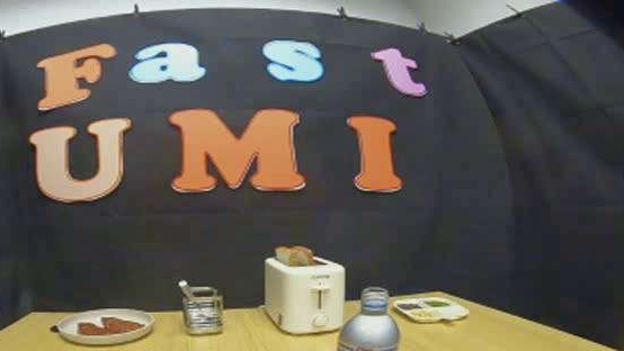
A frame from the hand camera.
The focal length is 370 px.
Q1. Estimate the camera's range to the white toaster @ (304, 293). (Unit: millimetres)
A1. 617 mm

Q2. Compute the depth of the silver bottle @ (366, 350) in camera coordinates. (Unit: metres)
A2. 0.317 m

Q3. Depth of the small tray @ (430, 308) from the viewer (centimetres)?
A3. 75.4 cm

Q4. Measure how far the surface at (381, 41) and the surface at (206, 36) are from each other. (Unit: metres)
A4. 0.503 m

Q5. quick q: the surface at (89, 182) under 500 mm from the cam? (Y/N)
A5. N

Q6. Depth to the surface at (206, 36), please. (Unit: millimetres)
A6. 905 mm

